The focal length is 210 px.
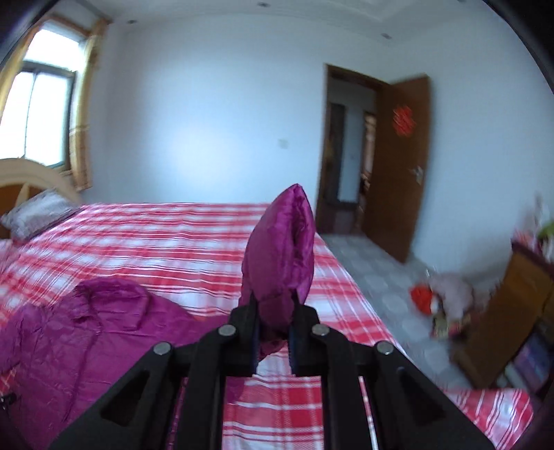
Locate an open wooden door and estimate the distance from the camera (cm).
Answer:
(398,166), 183.2 cm

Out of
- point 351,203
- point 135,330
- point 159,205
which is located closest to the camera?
point 135,330

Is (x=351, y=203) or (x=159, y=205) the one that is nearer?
(x=159, y=205)

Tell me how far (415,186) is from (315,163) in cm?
106.0

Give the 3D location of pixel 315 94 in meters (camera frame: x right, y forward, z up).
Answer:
(0.460, 1.813, 1.467)

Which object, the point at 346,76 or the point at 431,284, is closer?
the point at 431,284

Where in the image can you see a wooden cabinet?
(512, 318)

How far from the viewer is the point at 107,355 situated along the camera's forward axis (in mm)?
245

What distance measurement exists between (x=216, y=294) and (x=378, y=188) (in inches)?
92.44

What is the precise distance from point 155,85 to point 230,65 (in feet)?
2.66

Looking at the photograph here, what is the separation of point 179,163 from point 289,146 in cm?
112.9

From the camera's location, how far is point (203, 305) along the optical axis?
0.44 meters

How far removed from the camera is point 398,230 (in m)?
1.93

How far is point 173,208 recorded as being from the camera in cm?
114.7

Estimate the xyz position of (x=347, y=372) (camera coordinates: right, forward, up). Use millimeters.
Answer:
(23, 51, -41)

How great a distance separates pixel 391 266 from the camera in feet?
6.25

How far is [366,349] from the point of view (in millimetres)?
65

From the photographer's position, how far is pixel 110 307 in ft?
1.18

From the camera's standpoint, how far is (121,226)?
828mm
